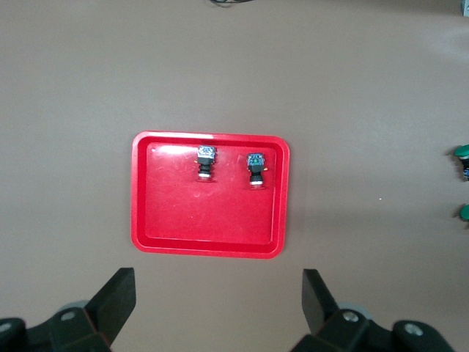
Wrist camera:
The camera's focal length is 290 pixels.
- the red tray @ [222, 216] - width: 333 mm.
